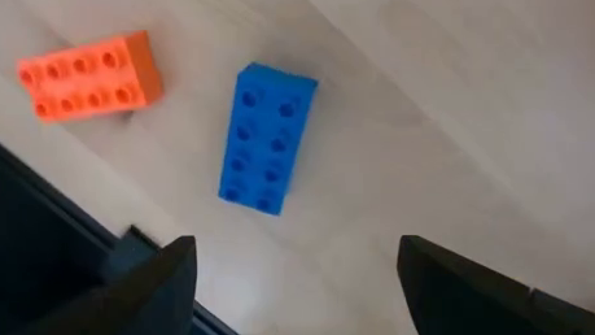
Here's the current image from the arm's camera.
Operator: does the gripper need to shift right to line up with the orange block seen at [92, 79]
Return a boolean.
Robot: false
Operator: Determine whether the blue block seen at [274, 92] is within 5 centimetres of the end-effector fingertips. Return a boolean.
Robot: false
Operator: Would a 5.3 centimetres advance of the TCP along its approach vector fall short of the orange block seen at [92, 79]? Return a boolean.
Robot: true
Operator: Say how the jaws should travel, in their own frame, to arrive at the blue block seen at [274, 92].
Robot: 0.4 centimetres to the left, 2.9 centimetres up and 7.8 centimetres forward
